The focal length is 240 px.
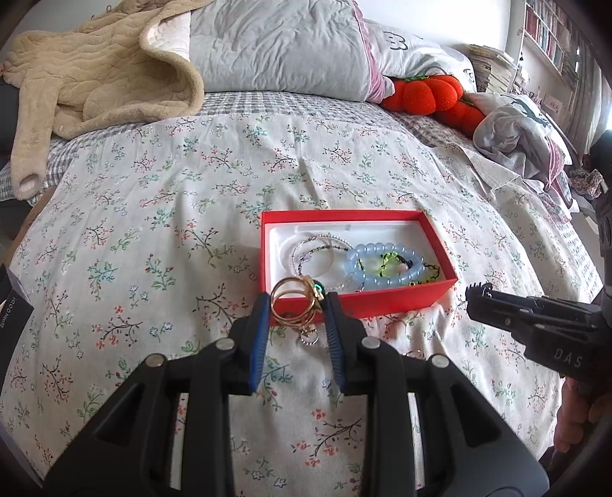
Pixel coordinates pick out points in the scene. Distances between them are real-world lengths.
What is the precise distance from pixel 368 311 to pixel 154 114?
51.3cm

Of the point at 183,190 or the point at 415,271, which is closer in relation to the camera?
the point at 415,271

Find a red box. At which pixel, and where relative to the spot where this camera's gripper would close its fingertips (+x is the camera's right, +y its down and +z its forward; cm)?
[397, 300], offset (9.1, 1.8, 6.0)

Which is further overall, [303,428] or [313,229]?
[313,229]

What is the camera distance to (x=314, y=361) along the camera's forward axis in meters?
0.187

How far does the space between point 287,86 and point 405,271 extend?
0.658 m

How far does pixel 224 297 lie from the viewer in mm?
210

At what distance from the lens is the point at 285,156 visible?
15.51 inches

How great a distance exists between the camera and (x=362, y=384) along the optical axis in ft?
0.206

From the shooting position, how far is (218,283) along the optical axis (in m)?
0.219

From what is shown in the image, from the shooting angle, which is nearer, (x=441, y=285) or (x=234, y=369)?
(x=234, y=369)

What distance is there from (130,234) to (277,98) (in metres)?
0.527

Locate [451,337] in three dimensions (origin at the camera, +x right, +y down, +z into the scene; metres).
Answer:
(0.170, 0.105, 0.200)

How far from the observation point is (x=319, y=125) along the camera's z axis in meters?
0.434

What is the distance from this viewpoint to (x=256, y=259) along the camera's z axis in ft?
0.811

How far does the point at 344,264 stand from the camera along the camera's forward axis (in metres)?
0.211

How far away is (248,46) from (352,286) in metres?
0.718

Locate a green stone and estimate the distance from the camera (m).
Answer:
(296, 301), 0.171 m

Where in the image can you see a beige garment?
(95,80)

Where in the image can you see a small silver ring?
(308, 338)

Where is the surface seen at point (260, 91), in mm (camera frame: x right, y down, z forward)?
(-109, -466, 625)

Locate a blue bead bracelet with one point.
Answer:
(382, 263)

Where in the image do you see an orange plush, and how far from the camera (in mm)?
(428, 93), 597 mm
